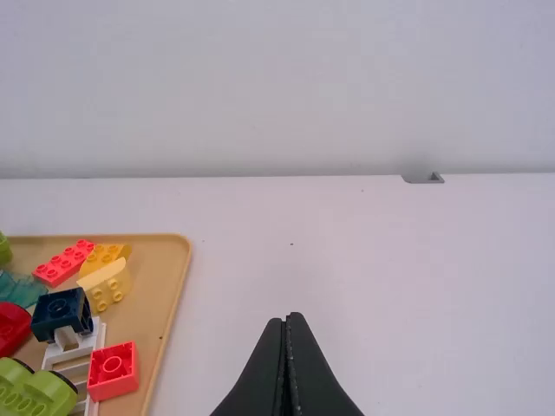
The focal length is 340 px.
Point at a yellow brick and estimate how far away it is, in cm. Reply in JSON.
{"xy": [115, 253], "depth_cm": 36.8}
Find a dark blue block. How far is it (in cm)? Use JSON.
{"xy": [63, 315], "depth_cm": 26.0}
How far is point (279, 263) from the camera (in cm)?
38.8
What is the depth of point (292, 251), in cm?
40.5
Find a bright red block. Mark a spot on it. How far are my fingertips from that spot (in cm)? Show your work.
Where the fingertips would meet: at (286, 334), depth ≈ 9.5 cm
Bright red block: at (114, 372), depth ≈ 25.0 cm
Forward = object depth - fingertip depth = 25.0 - 9.5 = 15.5 cm
Right of the fingertips ≈ -12.8 cm
Down from the fingertips ≈ 8.6 cm
Straight-line distance = sqrt(forward^2 + right^2 + down^2) = sqrt(15.5^2 + (-12.8)^2 + 8.6^2) = 21.9 cm
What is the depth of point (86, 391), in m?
0.25
